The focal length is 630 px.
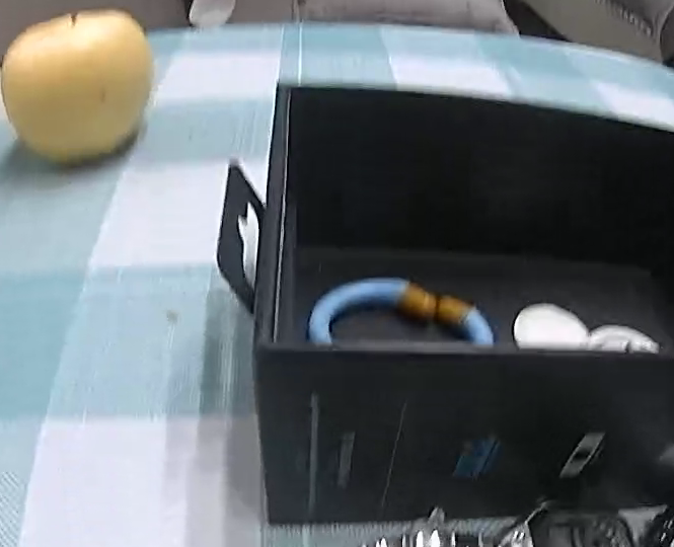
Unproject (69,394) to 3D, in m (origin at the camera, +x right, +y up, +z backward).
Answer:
(-0.088, -0.036, -0.189)

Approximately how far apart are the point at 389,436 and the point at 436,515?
4.0cm

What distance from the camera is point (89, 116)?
265 mm

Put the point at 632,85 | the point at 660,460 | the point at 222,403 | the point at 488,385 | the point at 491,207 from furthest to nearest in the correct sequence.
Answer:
1. the point at 632,85
2. the point at 491,207
3. the point at 222,403
4. the point at 660,460
5. the point at 488,385

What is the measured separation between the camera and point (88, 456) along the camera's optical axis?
172 millimetres

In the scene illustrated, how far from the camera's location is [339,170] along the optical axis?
218 mm

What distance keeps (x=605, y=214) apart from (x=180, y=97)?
242mm

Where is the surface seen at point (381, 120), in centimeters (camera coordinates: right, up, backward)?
(1.4, 5.2, -20.6)

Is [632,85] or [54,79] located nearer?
[54,79]

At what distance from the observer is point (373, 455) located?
136 mm

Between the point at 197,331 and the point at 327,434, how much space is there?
0.313 feet

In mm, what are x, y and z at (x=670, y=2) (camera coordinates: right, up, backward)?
(438, 402, -718)

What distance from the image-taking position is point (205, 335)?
0.689 feet

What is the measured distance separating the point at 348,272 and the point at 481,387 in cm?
11.9

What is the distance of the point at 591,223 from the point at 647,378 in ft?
0.414

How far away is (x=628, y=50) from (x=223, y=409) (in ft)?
3.548

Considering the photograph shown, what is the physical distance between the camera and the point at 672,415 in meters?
0.132

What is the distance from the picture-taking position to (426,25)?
4.368 feet

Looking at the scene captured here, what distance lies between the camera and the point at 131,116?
0.937 ft

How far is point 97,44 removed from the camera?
0.840 ft

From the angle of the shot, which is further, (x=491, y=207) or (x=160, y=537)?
(x=491, y=207)

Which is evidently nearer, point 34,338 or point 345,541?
point 345,541

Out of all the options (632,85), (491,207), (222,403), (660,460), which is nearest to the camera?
(660,460)
